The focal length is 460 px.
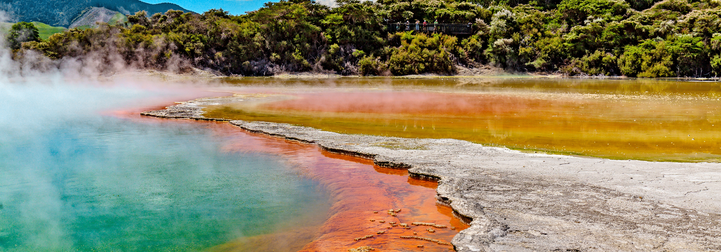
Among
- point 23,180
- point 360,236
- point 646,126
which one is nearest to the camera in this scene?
point 360,236

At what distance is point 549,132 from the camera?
36.0 feet

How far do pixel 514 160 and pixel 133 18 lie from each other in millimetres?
51567

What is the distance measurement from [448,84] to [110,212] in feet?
88.8

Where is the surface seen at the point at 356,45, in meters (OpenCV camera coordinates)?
(-0.42, -8.60, 48.94)

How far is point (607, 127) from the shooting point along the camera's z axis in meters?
11.7

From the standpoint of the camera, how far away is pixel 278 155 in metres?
8.89

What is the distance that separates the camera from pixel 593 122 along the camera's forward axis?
12.7 m

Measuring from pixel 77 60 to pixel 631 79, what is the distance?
49.6 m

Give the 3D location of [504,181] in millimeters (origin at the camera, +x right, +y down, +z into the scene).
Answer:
(1996, 771, 6340)

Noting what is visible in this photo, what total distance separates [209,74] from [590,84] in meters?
32.5

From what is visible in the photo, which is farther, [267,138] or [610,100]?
[610,100]

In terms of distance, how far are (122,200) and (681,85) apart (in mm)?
33020

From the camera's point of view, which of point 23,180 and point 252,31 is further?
point 252,31

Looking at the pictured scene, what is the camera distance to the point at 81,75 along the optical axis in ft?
133

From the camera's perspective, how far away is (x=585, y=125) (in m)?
12.0

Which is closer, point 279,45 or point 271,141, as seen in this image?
point 271,141

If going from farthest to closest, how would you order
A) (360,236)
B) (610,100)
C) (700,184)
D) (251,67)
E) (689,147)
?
(251,67) → (610,100) → (689,147) → (700,184) → (360,236)

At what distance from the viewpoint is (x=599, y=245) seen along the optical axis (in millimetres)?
4203

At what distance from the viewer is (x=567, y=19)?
5253 centimetres

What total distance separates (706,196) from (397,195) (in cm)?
369

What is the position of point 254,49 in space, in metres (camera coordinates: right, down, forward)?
(-10.73, -7.73, 46.38)

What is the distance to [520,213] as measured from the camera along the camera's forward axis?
506cm
